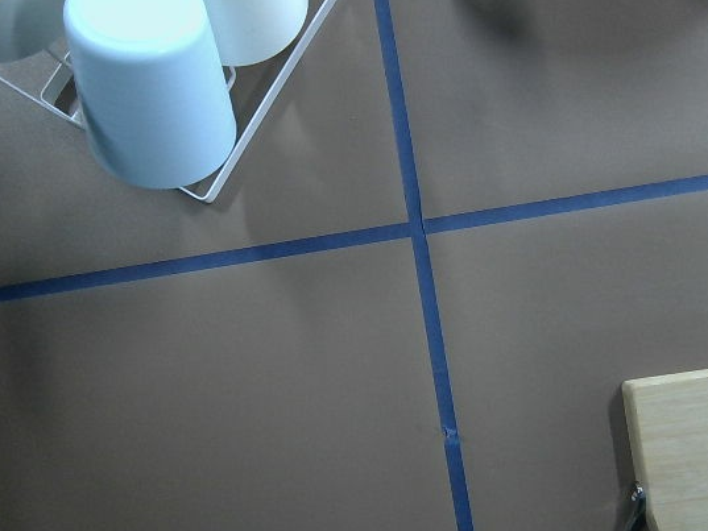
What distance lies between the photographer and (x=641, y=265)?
390 mm

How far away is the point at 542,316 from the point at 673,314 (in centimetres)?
8.3

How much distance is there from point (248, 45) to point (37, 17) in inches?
4.67

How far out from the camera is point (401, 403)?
15.54 inches

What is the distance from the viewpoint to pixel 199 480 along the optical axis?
40.0 cm

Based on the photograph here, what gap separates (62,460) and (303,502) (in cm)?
16.2

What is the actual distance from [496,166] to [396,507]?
230 mm

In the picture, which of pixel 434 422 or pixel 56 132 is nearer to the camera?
pixel 434 422

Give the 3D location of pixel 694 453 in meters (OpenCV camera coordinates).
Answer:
(0.207, 0.115, 0.366)

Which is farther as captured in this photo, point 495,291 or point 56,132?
point 56,132

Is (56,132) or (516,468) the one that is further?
(56,132)

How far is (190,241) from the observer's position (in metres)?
0.411

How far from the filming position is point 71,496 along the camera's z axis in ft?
1.329

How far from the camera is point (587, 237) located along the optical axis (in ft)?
1.291

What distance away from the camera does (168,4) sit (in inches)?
10.27

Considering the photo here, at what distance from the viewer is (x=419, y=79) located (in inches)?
16.06

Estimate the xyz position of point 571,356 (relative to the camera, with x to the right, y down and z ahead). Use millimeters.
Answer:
(139, 58, 389)

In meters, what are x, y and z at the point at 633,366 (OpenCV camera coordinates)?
(0.178, 0.065, 0.386)

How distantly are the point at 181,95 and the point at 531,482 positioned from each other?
12.07 inches

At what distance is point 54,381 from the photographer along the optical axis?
0.411 meters

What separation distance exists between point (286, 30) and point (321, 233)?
0.133 m
